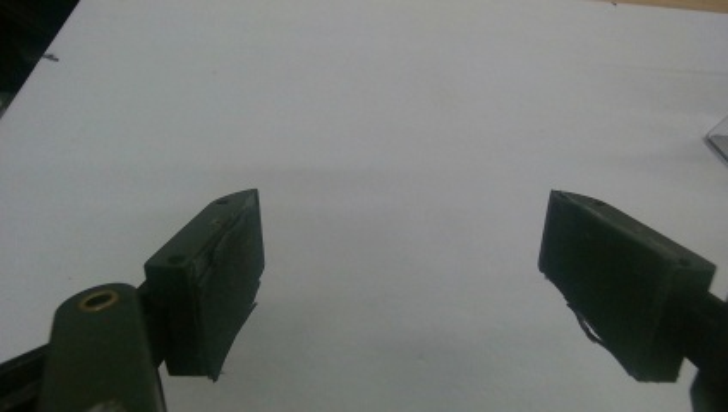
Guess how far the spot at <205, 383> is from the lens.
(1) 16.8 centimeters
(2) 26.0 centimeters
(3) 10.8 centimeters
3
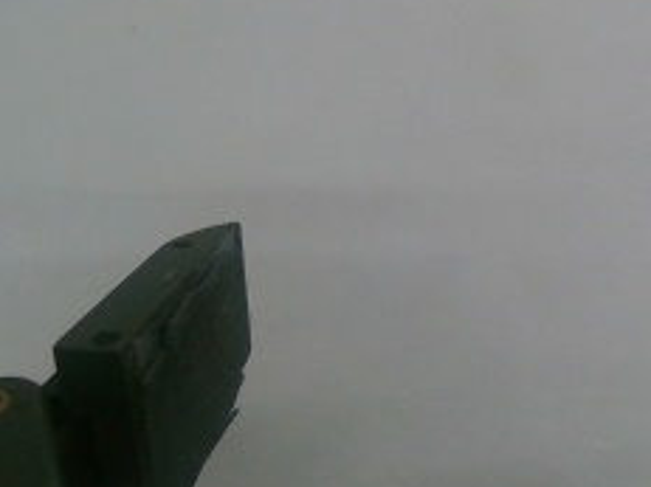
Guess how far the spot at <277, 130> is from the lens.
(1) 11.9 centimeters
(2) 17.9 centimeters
2
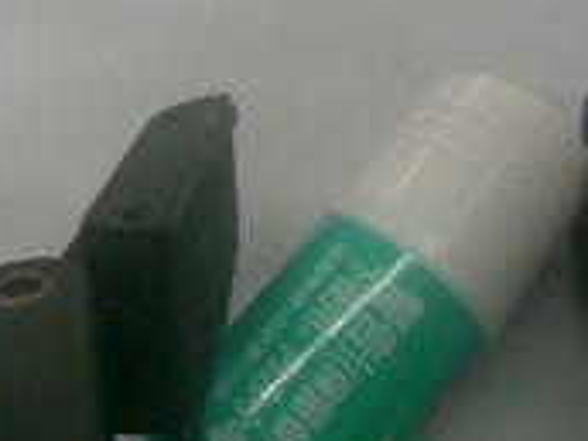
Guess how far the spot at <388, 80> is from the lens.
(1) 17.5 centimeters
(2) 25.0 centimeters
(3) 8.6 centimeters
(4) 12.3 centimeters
4
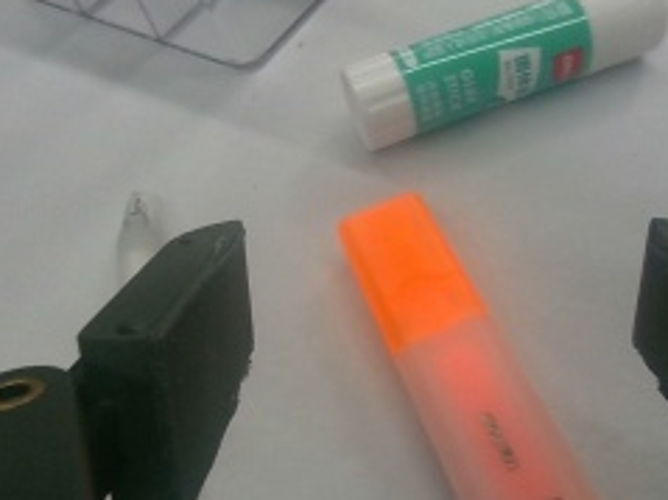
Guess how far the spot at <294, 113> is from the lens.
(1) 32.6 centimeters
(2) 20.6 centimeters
2
